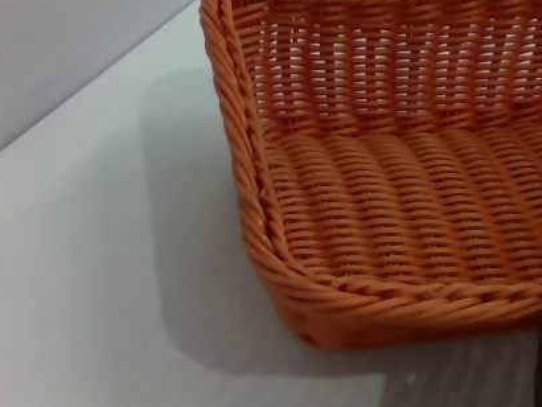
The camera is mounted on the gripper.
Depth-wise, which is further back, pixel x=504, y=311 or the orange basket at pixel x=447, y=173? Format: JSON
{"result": "orange basket at pixel x=447, y=173"}
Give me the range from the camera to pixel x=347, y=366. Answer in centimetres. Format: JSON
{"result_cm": 36.4}
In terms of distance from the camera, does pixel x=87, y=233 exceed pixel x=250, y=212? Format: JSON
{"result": true}
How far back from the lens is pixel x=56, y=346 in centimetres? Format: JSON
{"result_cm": 35.6}
